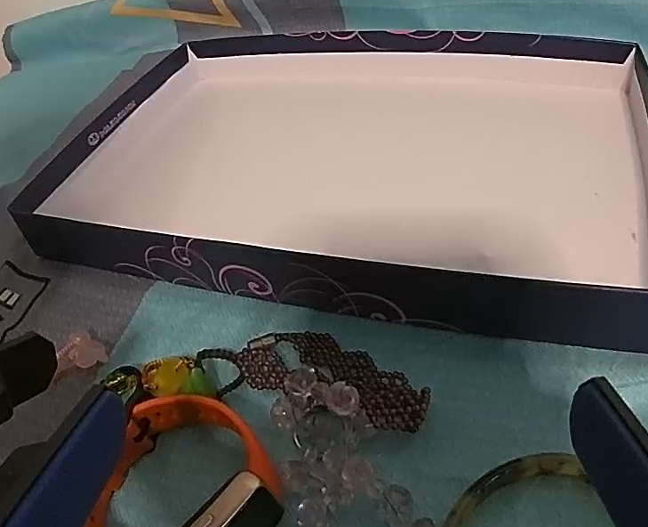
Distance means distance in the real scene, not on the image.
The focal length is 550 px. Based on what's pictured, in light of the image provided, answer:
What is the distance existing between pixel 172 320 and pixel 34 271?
0.10m

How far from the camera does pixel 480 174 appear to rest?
241mm

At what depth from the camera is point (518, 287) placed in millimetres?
159

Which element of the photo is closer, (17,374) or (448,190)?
(17,374)

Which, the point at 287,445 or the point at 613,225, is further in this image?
the point at 613,225

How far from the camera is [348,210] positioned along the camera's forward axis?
24.1 cm

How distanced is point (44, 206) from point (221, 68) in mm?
161

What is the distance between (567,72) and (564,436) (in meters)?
0.22

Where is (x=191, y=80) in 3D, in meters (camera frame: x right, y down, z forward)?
(-0.095, -0.129, 0.365)

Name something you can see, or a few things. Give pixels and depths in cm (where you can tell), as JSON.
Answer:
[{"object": "orange watch", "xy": [199, 521], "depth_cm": 13.1}, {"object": "dark beaded band", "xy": [386, 394]}, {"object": "clear bead bracelet", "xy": [350, 511]}, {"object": "empty dark blue box", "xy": [341, 285], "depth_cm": 18.8}, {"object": "yellow-green charm", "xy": [172, 377], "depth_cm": 18.5}]

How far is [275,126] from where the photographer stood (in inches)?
11.95

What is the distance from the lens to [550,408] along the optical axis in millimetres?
157

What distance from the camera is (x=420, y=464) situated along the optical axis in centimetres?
15.5

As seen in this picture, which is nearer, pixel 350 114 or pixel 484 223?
pixel 484 223

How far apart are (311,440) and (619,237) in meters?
0.14

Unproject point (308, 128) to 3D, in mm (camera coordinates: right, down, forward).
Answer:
(-9, -74, 295)

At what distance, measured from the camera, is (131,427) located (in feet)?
0.56

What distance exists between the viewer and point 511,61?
0.935 ft
